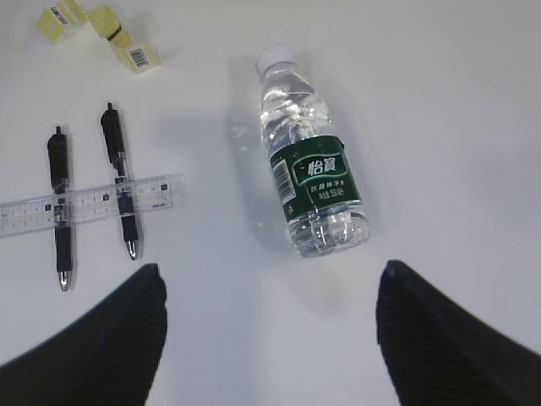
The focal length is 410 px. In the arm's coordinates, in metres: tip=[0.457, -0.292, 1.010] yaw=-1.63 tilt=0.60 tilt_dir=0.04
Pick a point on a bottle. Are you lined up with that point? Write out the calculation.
Bottle: pixel (319, 198)
Going straight down, the gripper lands at: (281, 263)
Gap right in the image ≈ 0.029 m
Gap up in the image ≈ 0.046 m
Image right, in the arm's axes = (cos(yaw), sin(yaw)) = (cos(-1.63), sin(-1.63)) = (-0.059, -0.998)
Image up, in the arm's axes = (-sin(yaw), cos(yaw)) = (0.998, -0.059)
Move = gap right × image right + gap up × image up = 0.029 × (-0.059, -0.998) + 0.046 × (0.998, -0.059) = (0.044, -0.032) m
Goal = tip + move = (0.457, -0.292) + (0.044, -0.032) = (0.501, -0.324) m
Distance to move = √(0.044² + (-0.032)²) = 0.054 m
Lined up (within 0.02 m)? 0.054 ≥ 0.02, so no
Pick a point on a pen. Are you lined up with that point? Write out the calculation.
Pen: pixel (110, 118)
Going straight down, the gripper lands at: (281, 263)
Gap right in the image ≈ -0.153 m
Gap up in the image ≈ 0.130 m
Image right, in the arm's axes = (cos(yaw), sin(yaw)) = (cos(-1.63), sin(-1.63)) = (-0.059, -0.998)
Image up, in the arm's axes = (-sin(yaw), cos(yaw)) = (0.998, -0.059)
Move = gap right × image right + gap up × image up = -0.153 × (-0.059, -0.998) + 0.130 × (0.998, -0.059) = (0.139, 0.145) m
Goal = tip + move = (0.457, -0.292) + (0.139, 0.145) = (0.596, -0.147) m
Distance to move = √(0.139² + 0.145²) = 0.201 m
Lined up (within 0.02 m)? 0.201 ≥ 0.02, so no
